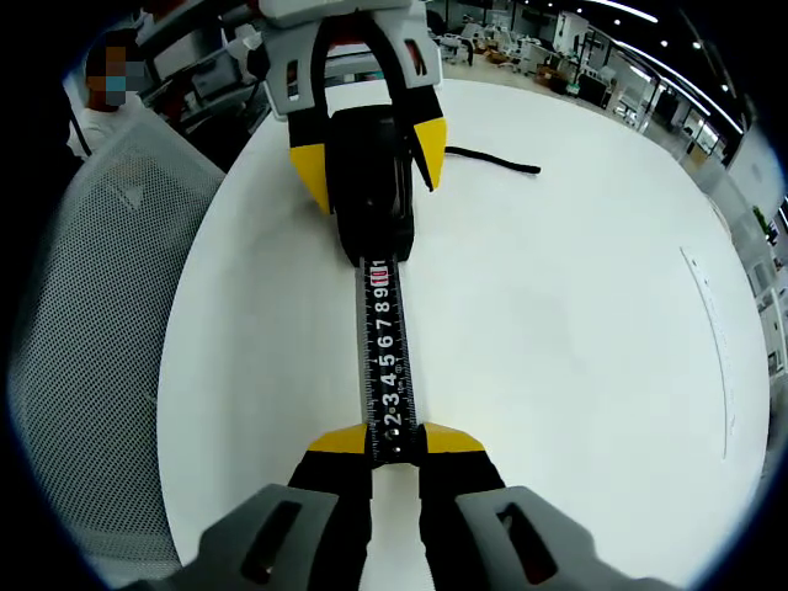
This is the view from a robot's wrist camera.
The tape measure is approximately 24 mm in width.
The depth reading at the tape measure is 114 mm.
